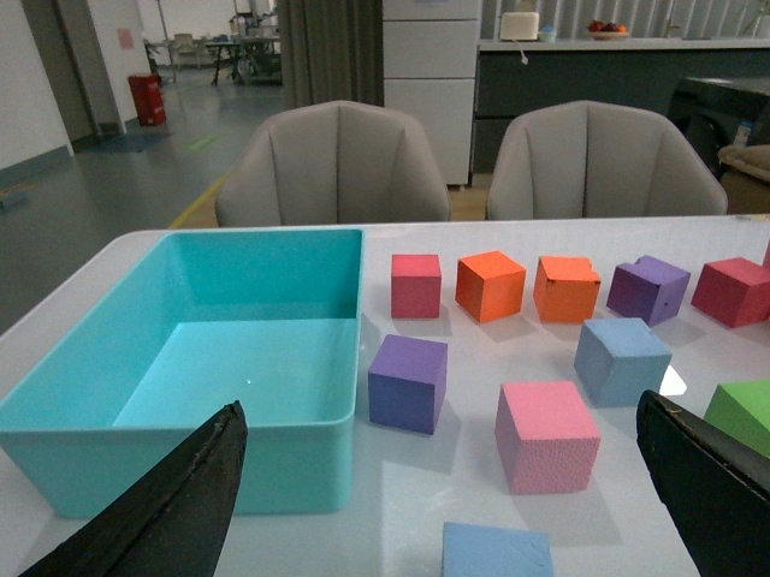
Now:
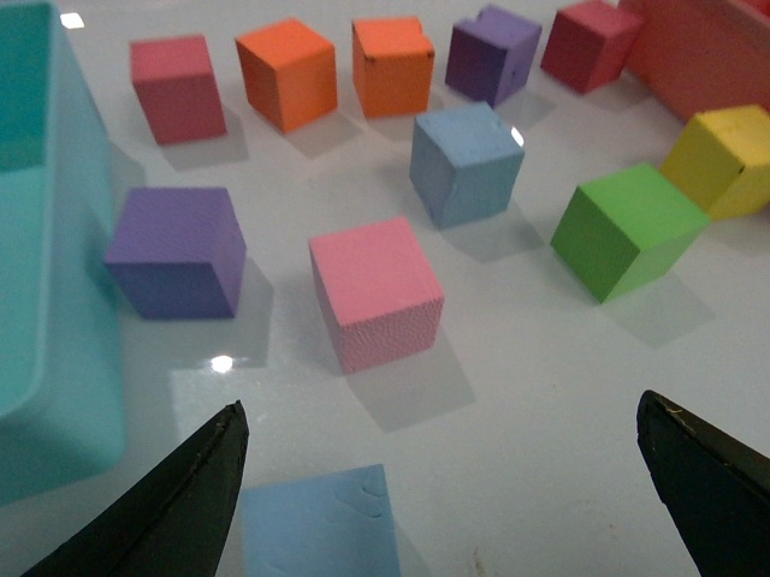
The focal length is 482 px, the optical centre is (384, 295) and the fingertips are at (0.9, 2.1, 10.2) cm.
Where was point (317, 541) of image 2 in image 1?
[496, 568]
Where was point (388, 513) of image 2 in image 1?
[549, 566]
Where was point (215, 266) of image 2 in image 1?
[436, 389]
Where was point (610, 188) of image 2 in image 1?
[747, 388]
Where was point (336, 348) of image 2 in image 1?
[507, 471]
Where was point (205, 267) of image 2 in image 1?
[430, 387]
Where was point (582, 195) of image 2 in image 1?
[723, 392]
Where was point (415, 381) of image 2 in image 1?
[569, 514]
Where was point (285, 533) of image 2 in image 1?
[474, 556]
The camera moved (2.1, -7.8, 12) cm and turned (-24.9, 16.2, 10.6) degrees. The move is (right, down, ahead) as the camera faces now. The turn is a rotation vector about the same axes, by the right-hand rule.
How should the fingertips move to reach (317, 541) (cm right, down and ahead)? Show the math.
In image 1: (496, 568)
Lens distortion: small
Corrected for the turn = (496, 568) rotated by (24.9, -16.2, -10.6) degrees = (375, 321)
Shift in y = 321 - 541 = -220 px
Pixels from centre = 321 - 295 = 26 px
Depth = (focal length * move down - pixels from centre * move ahead) / shift = (482 * (-7.8) - 26 * 12) / (-220) = (-3759.6 - 312) / (-220) = -4071.6 / (-220) = 18.5 cm
Right of the camera = (x - centre x) * depth / focal length = (317 - 384) * 18.5 / 482 = -2.6 cm
Down from the camera = (y - centre y) * depth / focal length = (541 - 295) * 18.5 / 482 = 9.4 cm
From the fingertips = (right, down, depth) - fingertips = (-2.6, 9.4, 18.5) - (0.9, 2.1, 10.2) = (-3.5, 7.3, 8.3) cm
Is that point where the fingertips would close? no
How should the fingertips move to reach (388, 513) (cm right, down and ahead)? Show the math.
In image 1: (549, 566)
Lens distortion: small
Corrected for the turn = (549, 566) rotated by (24.9, -16.2, -10.6) degrees = (417, 308)
Shift in y = 308 - 513 = -205 px
Pixels from centre = 308 - 295 = 13 px
Depth = (focal length * move down - pixels from centre * move ahead) / shift = (482 * (-7.8) - 13 * 12) / (-205) = (-3759.6 - 156) / (-205) = -3915.6 / (-205) = 19.1 cm
Right of the camera = (x - centre x) * depth / focal length = (388 - 384) * 19.1 / 482 = 0.2 cm
Down from the camera = (y - centre y) * depth / focal length = (513 - 295) * 19.1 / 482 = 8.6 cm
From the fingertips = (right, down, depth) - fingertips = (0.2, 8.6, 19.1) - (0.9, 2.1, 10.2) = (-0.7, 6.5, 8.9) cm
Is that point where the fingertips would close? no
